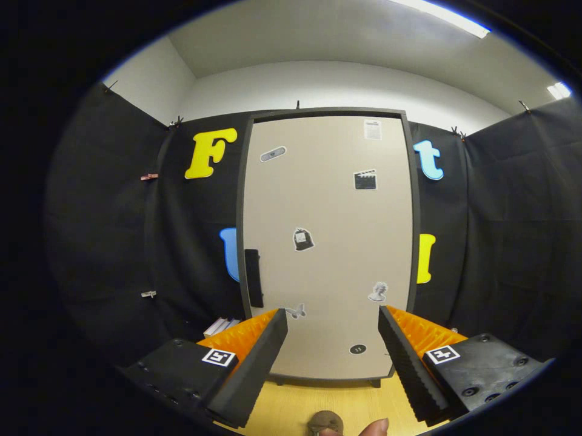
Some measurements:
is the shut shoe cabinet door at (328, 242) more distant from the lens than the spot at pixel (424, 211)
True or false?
false
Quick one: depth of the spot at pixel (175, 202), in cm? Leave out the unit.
94.8
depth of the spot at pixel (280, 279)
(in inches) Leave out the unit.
15.8
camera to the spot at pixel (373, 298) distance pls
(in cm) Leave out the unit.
34.5
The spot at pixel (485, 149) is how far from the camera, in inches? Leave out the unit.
23.6
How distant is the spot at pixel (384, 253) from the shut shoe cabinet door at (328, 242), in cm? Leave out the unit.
11.1
